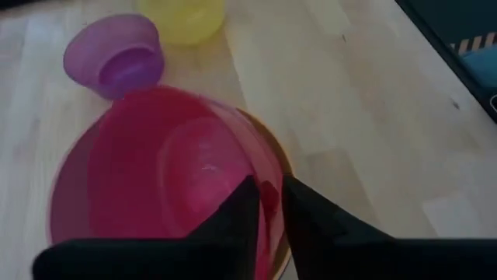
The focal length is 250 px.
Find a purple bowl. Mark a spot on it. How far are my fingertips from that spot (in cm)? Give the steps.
Where the fingertips would meet: pixel (273, 186), depth ~ 11.0 cm
Purple bowl: pixel (117, 54), depth ~ 35.5 cm
Ahead = object depth - fingertip depth = 35.5 - 11.0 = 24.5 cm
Right of the fingertips ~ -19.9 cm
Down from the fingertips ~ -14.3 cm
Straight-line distance = sqrt(ahead**2 + right**2 + down**2) = sqrt(24.5**2 + (-19.9)**2 + (-14.3)**2) = 34.7 cm
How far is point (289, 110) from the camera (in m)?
0.29
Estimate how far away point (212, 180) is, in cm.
19.0
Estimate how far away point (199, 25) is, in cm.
35.7
